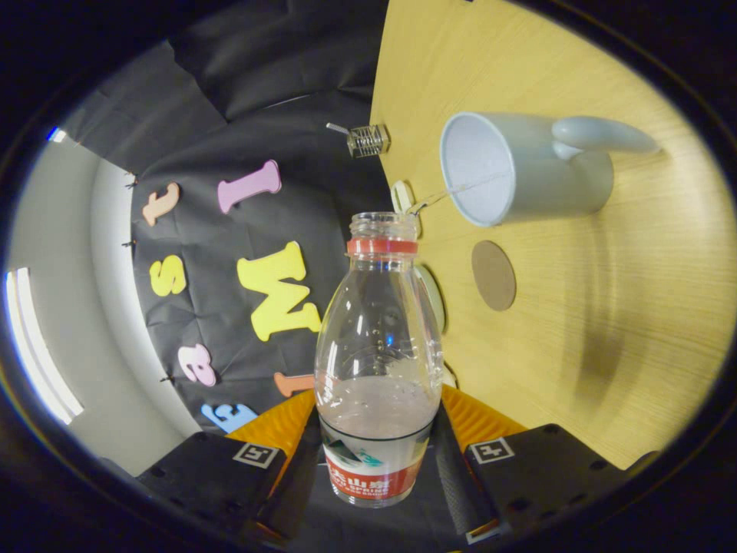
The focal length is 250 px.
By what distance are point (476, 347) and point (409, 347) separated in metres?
0.374

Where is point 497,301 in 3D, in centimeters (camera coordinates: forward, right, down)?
(31.2, 17.6, 3.8)

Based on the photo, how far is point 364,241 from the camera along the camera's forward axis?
0.320ft

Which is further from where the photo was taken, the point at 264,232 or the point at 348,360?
the point at 264,232

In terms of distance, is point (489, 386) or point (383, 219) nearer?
point (383, 219)

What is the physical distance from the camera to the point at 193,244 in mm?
920

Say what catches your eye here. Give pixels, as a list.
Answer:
- wooden counter (613, 322)
- wire-like coil (367, 140)

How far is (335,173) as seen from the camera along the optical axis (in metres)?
0.846

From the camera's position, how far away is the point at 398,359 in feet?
0.294

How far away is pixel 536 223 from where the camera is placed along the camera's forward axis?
207 mm

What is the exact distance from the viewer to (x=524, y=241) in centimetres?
23.3

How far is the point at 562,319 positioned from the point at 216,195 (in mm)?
1191

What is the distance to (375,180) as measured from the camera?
32.84 inches

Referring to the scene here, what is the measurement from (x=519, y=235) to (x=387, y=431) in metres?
0.257

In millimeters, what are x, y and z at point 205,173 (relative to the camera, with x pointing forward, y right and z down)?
(888, -753, -556)

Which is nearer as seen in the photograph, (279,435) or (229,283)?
(279,435)

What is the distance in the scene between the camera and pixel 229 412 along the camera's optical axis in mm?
942

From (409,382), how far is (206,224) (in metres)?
1.130
